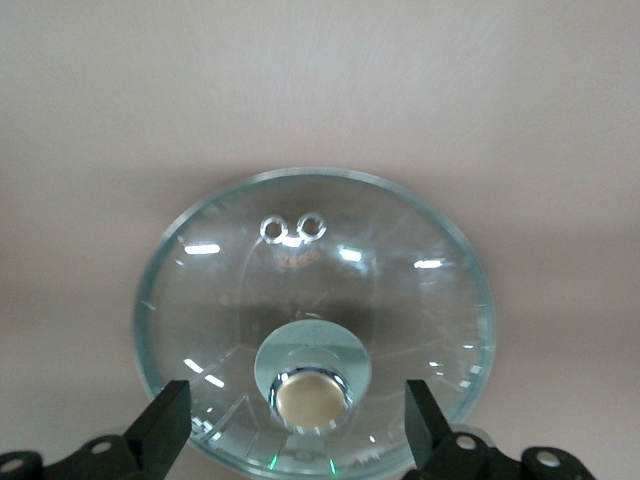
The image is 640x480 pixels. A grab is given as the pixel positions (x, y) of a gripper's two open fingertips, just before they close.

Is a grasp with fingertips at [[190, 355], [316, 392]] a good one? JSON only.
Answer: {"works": false, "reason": "finger_hits_object"}

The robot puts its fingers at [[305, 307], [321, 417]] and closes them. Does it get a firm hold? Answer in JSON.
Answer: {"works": true}

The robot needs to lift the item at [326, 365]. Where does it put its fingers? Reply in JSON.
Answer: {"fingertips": [[247, 367], [380, 362]]}

